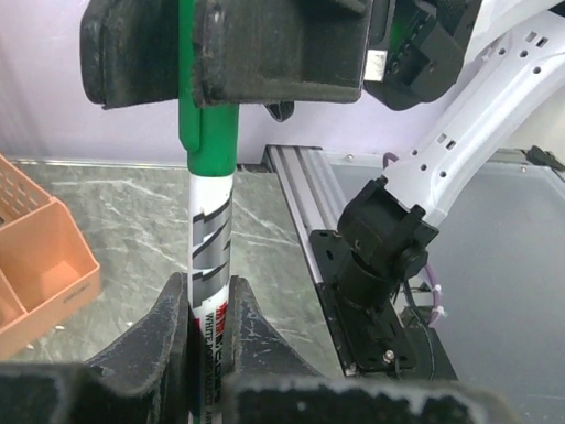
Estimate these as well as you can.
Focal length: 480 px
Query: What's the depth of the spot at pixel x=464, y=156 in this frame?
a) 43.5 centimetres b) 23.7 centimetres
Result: a) 43.5 centimetres
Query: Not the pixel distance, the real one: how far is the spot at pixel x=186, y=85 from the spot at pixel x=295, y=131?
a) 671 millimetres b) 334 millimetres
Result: a) 671 millimetres
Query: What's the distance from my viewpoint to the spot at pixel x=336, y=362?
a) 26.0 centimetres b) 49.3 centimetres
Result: b) 49.3 centimetres
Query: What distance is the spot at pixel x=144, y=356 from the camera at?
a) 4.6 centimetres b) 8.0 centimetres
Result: b) 8.0 centimetres
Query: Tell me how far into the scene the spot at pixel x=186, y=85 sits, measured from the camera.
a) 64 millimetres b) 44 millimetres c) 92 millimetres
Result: c) 92 millimetres
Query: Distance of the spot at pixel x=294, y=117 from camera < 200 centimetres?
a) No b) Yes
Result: b) Yes
